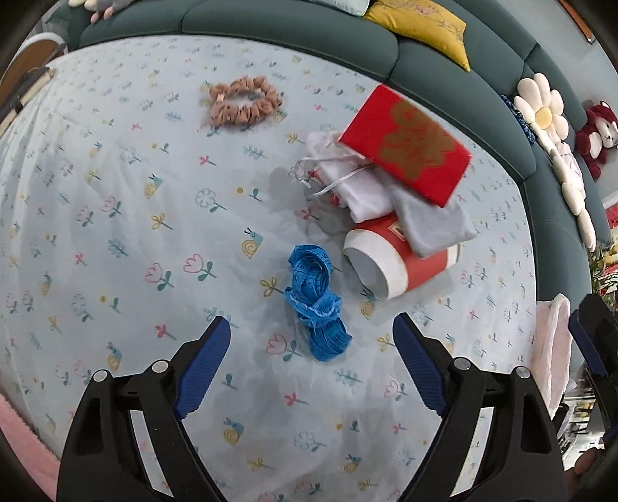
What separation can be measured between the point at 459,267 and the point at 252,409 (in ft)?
0.742

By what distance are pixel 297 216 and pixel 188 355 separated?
128mm

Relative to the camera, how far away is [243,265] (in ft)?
0.524

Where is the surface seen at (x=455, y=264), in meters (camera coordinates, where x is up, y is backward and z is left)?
(-0.014, -0.210, -0.149)

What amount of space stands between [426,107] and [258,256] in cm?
72.2

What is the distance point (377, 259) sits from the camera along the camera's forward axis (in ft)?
0.482

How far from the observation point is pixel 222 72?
213mm

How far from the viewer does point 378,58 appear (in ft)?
1.635

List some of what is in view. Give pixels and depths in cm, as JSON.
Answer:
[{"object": "worktop", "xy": [116, 232], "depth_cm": 13.8}, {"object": "red box", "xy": [410, 147], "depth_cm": 13.5}, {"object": "scrunchie", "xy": [243, 100], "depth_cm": 20.5}, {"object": "blue tape", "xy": [315, 305], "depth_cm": 13.6}]

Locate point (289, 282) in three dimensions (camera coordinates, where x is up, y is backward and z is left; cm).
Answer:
(-2.2, -16.4, 1.4)

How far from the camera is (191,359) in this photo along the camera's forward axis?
0.077 meters

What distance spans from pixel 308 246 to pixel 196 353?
0.324 ft

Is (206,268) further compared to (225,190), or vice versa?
(225,190)

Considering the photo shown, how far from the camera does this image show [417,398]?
0.159 m

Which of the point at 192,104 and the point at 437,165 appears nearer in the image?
the point at 437,165

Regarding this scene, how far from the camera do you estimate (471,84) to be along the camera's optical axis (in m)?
0.527

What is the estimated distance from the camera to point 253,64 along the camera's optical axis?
0.229 m

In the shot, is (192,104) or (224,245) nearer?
(224,245)
